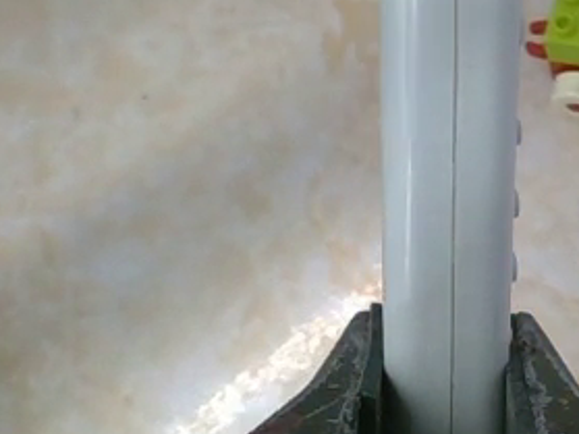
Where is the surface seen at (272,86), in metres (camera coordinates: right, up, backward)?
(-0.007, 0.069, -0.486)

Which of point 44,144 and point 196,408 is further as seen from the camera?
point 44,144

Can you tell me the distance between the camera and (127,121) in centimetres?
51.3

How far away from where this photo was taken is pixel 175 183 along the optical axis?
48.8 centimetres

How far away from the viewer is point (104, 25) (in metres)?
0.542

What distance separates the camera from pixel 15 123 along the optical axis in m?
0.541

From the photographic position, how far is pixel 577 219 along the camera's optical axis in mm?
398

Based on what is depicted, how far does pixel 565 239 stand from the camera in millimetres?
397

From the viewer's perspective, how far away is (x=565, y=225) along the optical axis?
0.400m

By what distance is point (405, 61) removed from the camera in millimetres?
105

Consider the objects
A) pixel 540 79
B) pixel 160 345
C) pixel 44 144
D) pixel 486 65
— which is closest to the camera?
pixel 486 65

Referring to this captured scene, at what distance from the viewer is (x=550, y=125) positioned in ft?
1.374

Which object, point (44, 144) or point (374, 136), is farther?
point (44, 144)

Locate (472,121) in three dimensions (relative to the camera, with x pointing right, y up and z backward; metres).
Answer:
(0.022, 0.011, -0.105)

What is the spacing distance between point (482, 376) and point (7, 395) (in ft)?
1.337

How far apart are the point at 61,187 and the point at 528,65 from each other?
256mm

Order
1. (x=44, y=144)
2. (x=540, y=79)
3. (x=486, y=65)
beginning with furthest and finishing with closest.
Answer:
(x=44, y=144) → (x=540, y=79) → (x=486, y=65)

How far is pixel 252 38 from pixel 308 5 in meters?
0.035

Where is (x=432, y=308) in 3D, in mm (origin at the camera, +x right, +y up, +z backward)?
(18, -11, -111)

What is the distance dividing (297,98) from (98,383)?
0.172m

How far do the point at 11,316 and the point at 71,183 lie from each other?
75mm

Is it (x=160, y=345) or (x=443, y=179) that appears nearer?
(x=443, y=179)

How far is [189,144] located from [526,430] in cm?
41.1
